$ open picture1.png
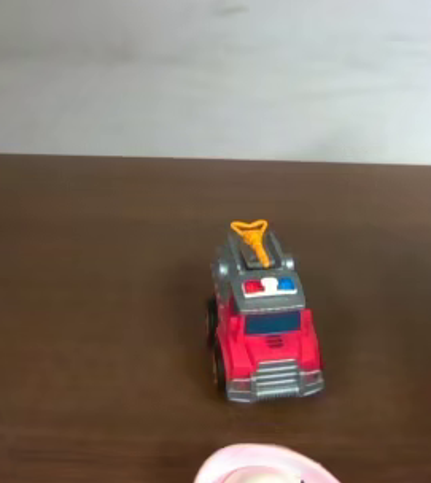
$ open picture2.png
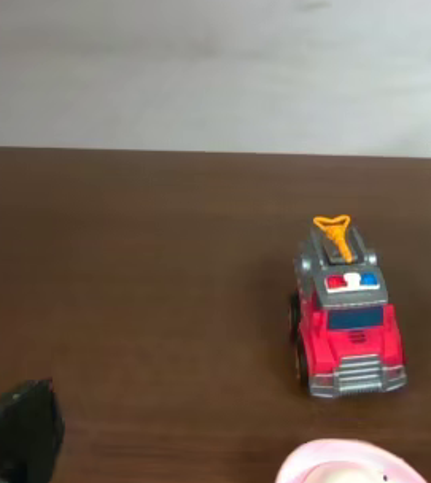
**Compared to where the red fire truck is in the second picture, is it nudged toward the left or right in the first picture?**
Left

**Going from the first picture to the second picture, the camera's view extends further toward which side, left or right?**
Left

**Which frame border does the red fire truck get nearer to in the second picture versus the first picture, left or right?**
Right

